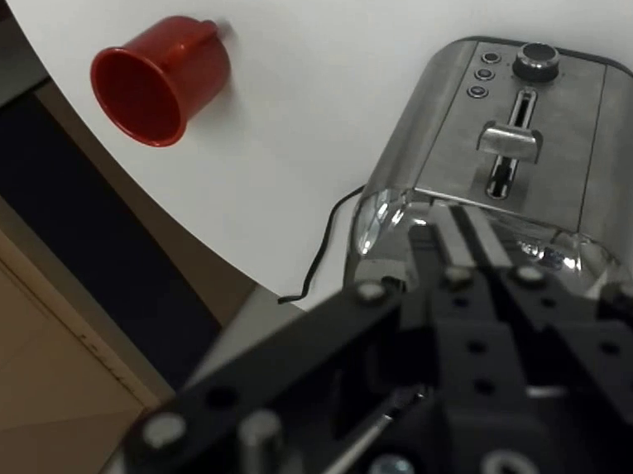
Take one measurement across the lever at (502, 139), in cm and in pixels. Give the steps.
Real size ≈ 3.0 cm
Opposite edges: (480, 135), (540, 147)
Size in pixels = √((540 - 480)² + (147 - 135)²) = 61 px
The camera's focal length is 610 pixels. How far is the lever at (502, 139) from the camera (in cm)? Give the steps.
Distance = focal length · real size / size in pixels = 610 · 3.0 / 61 = 30.0 cm
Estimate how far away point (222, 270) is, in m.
1.206
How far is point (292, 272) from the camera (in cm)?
70.3
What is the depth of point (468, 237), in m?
0.151
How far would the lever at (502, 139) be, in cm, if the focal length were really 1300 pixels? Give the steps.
Distance = focal length · real size / size in pixels = 1300 · 3.0 / 61 = 63.9 cm
